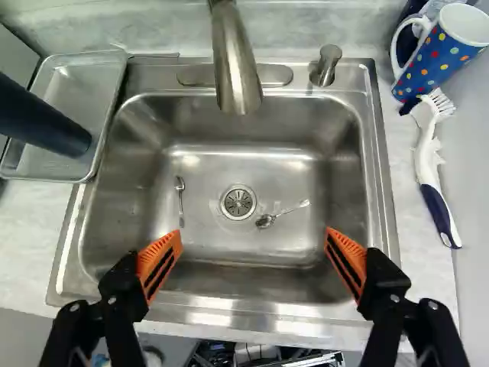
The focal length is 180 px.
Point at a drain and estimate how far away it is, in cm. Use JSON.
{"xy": [238, 202], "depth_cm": 57.6}
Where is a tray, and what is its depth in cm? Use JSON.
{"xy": [74, 70], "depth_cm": 44.2}
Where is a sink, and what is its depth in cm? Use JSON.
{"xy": [126, 206], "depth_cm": 43.9}
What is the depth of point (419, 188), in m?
0.334
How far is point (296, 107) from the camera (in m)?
0.424
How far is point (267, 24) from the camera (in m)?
0.377
